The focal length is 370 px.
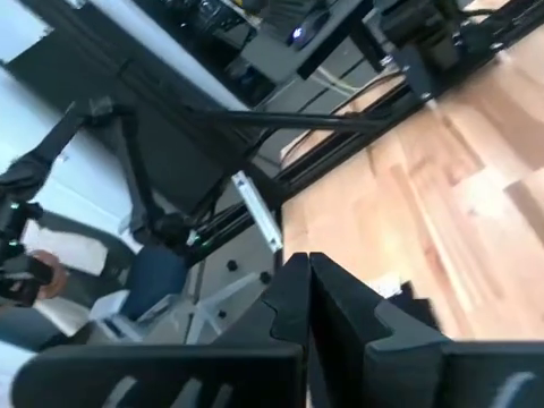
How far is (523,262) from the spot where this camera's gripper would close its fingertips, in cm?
31.4

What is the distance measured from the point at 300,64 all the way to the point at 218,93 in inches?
107.45

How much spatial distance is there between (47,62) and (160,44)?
0.944 m

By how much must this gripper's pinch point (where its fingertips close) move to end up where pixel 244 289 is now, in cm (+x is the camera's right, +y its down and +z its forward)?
(-16.7, 46.1, 195.9)

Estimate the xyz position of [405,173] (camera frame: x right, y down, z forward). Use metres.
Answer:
(0.187, -0.042, 0.514)

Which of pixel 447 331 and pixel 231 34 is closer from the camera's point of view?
pixel 447 331

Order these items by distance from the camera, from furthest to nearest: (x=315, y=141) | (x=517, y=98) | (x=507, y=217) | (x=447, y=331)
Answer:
(x=315, y=141)
(x=517, y=98)
(x=507, y=217)
(x=447, y=331)

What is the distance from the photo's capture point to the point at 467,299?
34.8 centimetres

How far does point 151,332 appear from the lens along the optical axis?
1721 mm

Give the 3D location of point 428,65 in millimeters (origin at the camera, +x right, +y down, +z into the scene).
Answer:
(230, -204, 535)

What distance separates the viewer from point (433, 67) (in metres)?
0.536

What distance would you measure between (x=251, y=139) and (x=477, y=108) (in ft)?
1.167

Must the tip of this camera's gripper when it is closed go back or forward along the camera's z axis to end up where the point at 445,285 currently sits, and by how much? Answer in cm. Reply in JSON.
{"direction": "forward", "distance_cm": 26.4}

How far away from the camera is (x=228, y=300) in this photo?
210.4 centimetres

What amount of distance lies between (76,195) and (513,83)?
9.573 ft

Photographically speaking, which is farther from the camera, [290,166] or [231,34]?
[231,34]

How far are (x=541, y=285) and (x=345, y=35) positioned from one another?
0.807 metres

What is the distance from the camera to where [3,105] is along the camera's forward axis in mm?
2599

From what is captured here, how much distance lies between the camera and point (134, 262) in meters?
2.034

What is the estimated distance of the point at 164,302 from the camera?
166.2 centimetres

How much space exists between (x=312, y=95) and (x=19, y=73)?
2.077 metres

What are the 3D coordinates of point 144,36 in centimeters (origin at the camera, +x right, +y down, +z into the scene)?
(-108.7, -142.6, 314.5)

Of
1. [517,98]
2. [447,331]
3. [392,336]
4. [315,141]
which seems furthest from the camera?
[315,141]

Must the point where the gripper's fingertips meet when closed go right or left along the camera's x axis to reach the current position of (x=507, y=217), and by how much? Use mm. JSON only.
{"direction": "right", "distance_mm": 227}

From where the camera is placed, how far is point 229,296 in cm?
209.0

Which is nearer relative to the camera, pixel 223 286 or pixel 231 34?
pixel 223 286

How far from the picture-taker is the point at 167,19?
3.245 metres
